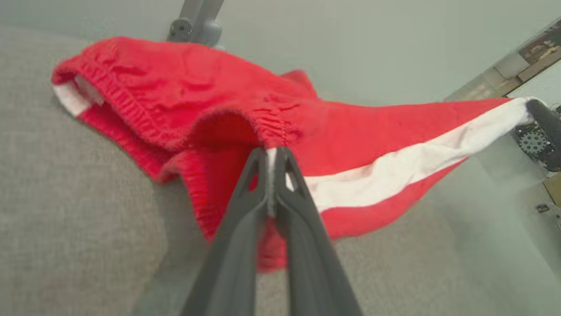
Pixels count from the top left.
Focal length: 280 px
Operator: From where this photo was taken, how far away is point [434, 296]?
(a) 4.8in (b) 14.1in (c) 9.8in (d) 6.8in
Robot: (c) 9.8in
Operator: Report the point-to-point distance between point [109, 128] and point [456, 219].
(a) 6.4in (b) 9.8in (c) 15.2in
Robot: (c) 15.2in
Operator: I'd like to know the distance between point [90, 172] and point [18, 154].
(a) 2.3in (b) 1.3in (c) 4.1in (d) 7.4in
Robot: (b) 1.3in
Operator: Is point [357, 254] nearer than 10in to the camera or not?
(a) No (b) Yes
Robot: (b) Yes
